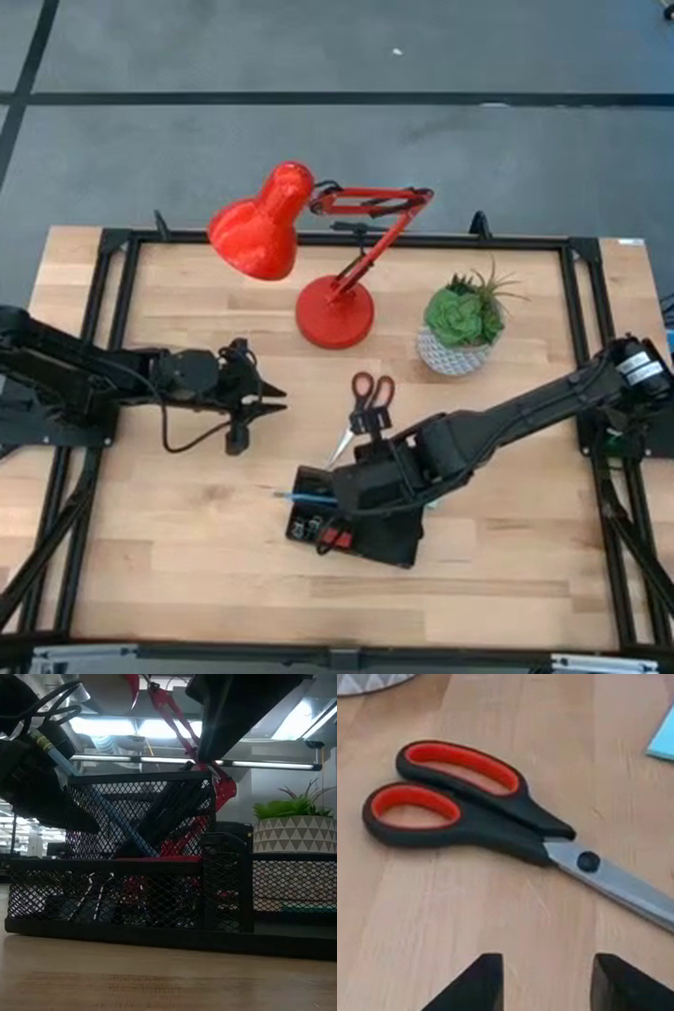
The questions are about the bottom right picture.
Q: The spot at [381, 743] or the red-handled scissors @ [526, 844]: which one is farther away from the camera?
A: spot at [381, 743]
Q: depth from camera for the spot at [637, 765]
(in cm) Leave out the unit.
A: 30.5
